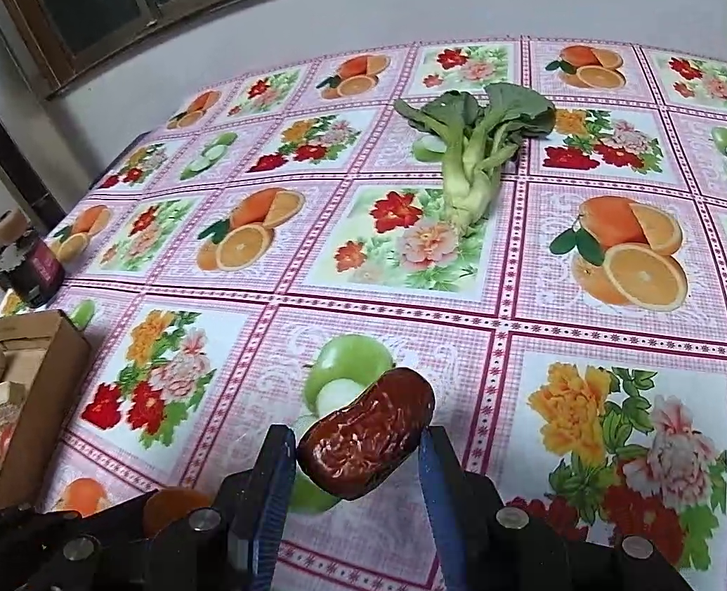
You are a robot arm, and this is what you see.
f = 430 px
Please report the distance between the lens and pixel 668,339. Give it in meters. 0.16
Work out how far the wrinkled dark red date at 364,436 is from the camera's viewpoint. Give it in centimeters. 12
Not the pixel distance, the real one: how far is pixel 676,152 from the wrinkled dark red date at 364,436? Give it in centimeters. 30
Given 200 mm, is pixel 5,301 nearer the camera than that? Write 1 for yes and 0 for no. 0
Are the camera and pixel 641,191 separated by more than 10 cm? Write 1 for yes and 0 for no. 1
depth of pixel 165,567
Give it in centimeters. 6
